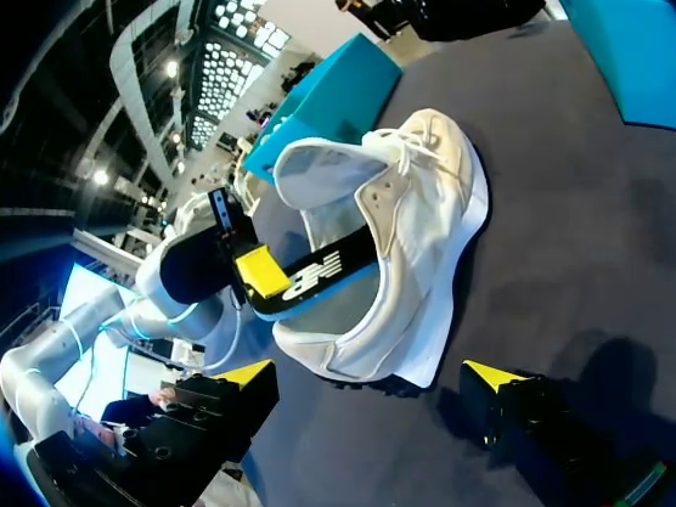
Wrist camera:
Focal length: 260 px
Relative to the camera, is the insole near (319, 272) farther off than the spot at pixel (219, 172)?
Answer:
No
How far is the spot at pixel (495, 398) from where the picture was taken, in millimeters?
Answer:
Approximately 64 millimeters
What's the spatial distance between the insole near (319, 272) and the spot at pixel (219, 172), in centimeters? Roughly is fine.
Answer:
Approximately 731 centimeters
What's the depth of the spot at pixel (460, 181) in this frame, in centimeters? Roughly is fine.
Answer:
Approximately 19 centimeters
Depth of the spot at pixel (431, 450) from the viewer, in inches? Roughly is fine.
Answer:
Approximately 6 inches
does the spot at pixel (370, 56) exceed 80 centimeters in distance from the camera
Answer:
No
